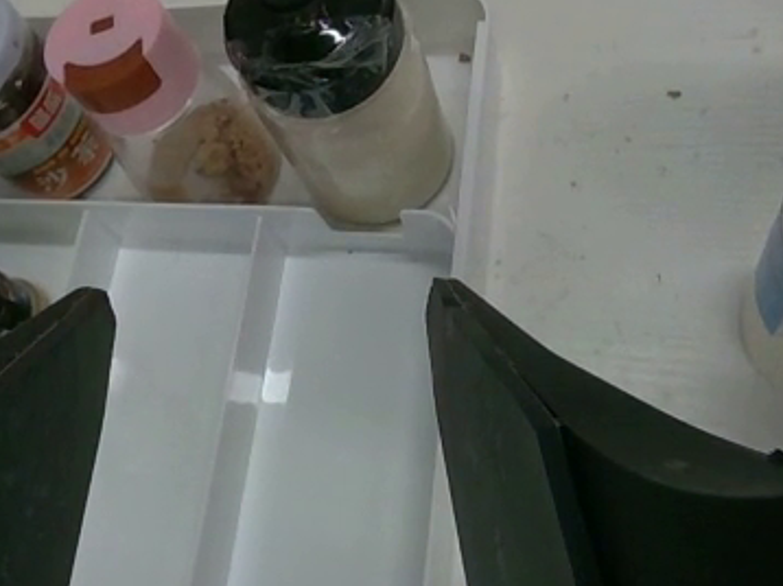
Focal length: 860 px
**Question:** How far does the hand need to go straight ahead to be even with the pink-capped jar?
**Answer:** ~14.6cm.

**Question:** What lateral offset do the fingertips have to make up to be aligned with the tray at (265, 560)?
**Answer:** Left 0.6cm.

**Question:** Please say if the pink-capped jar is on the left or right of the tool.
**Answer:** Left.

